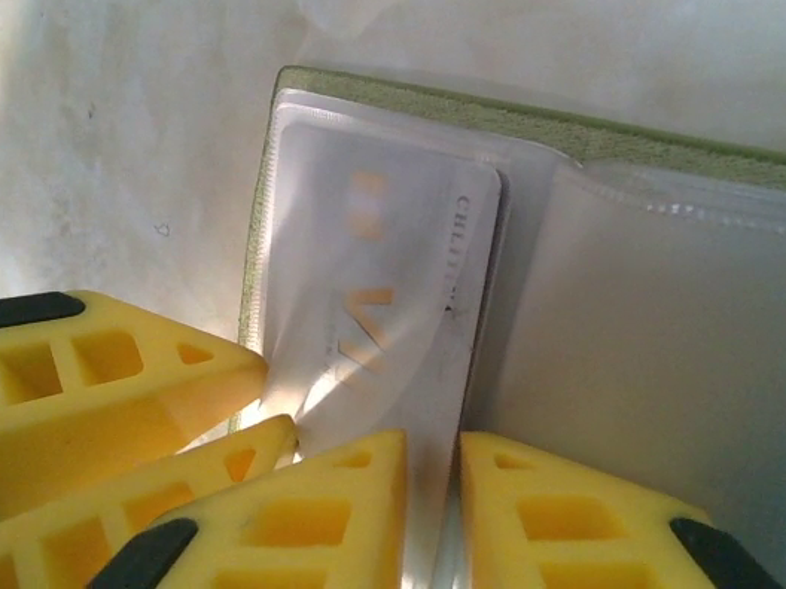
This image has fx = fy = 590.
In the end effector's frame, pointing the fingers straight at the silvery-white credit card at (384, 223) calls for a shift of 9 mm to the left and 29 mm up.
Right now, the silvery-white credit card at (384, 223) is 41 mm from the gripper tips.
